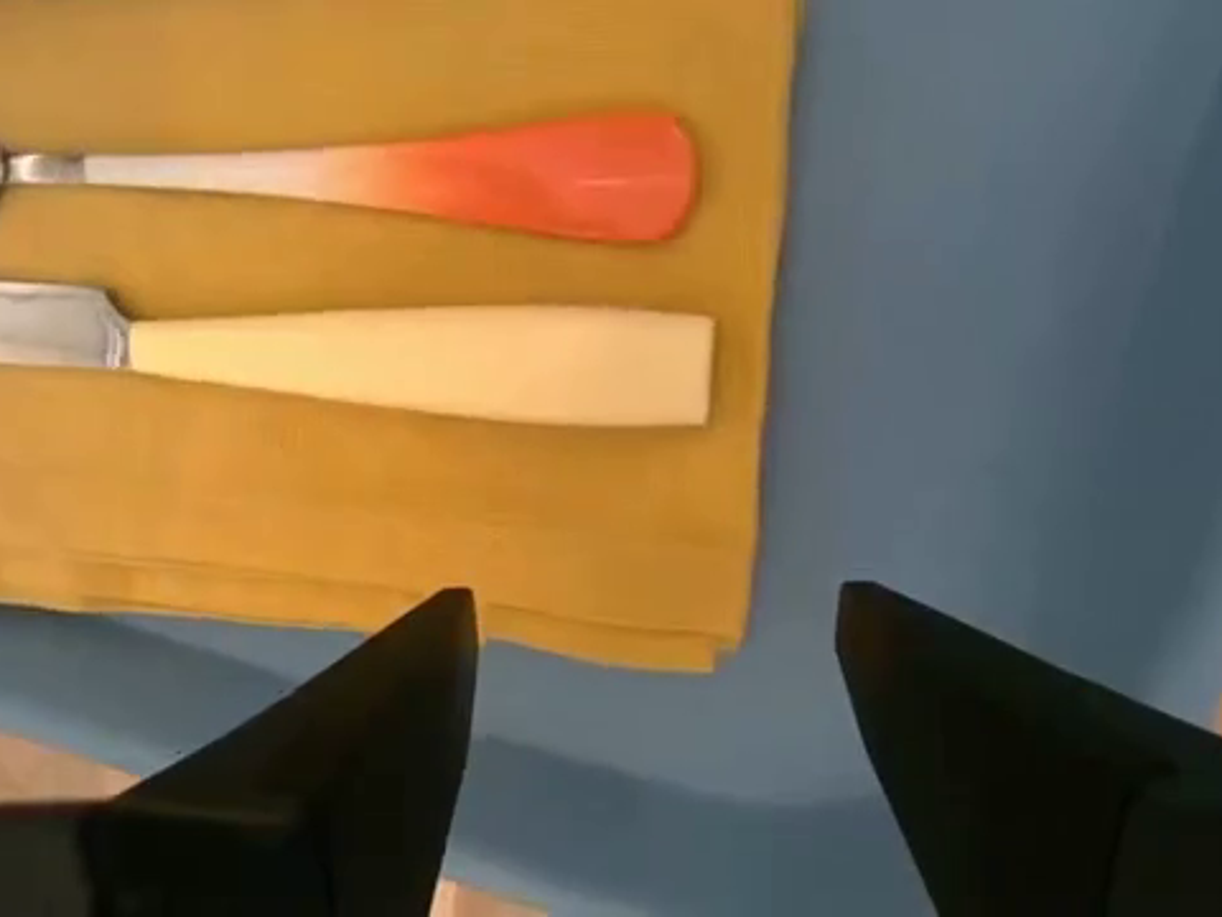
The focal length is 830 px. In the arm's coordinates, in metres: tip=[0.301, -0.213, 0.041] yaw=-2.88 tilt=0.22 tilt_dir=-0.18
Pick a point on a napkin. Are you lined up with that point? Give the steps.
Napkin: at (263, 485)
Where the gripper would land: (673, 531)
Error right in the image ≈ -0.078 m
Error up in the image ≈ 0.004 m
Image right, in the arm's axes = (cos(yaw), sin(yaw)) = (cos(-2.88), sin(-2.88)) = (-0.966, -0.259)
Image up, in the arm's axes = (-sin(yaw), cos(yaw)) = (0.259, -0.966)
Move = error right × image right + error up × image up = -0.078 × (-0.966, -0.259) + 0.004 × (0.259, -0.966) = (0.076, 0.016) m
Target = tip + move = (0.301, -0.213) + (0.076, 0.016) = (0.377, -0.197) m
Length of the move = √(0.076² + 0.016²) = 0.078 m
Lined up (within 0.02 m)? 0.078 ≥ 0.02, so no
